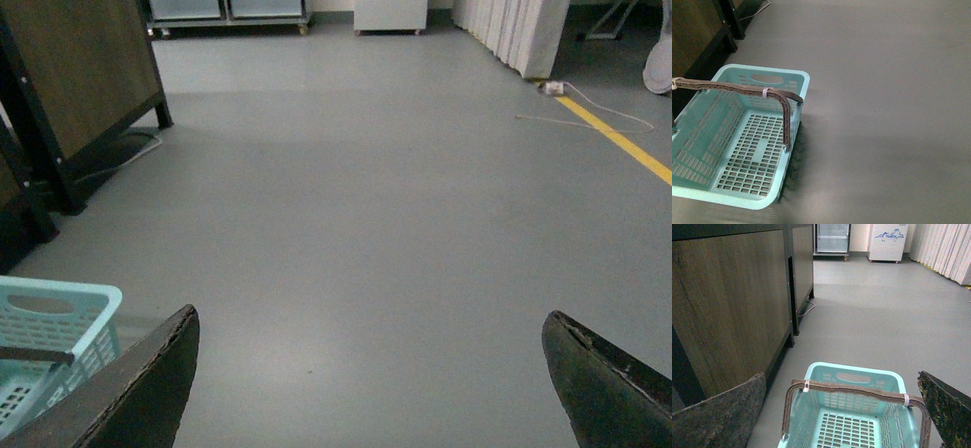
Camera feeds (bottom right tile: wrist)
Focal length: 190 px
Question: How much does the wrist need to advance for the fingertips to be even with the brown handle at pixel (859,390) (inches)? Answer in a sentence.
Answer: To be level with the brown handle at pixel (859,390), the gripper must still advance 7.4 inches.

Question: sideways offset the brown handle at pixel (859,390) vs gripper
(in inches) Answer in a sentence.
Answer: The off-center distance of the brown handle at pixel (859,390) from the gripper centerline is 2.6 inches to the right.

